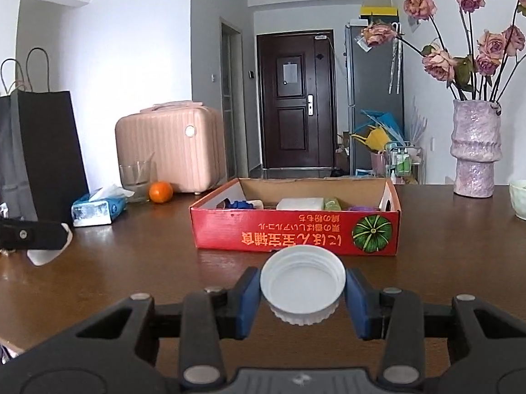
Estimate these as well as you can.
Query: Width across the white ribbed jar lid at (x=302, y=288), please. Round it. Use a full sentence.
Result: The estimated width of the white ribbed jar lid at (x=302, y=288) is 3 cm.
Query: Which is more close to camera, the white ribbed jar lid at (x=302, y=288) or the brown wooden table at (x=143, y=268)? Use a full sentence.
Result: Of the white ribbed jar lid at (x=302, y=288) and the brown wooden table at (x=143, y=268), the shallower in depth is the white ribbed jar lid.
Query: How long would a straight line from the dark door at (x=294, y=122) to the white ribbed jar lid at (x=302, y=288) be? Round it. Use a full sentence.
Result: Measured in 3D, the distance from the dark door at (x=294, y=122) to the white ribbed jar lid at (x=302, y=288) is 507 cm.
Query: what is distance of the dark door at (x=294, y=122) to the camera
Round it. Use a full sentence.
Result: The distance between the lens and the dark door at (x=294, y=122) is 507 cm.
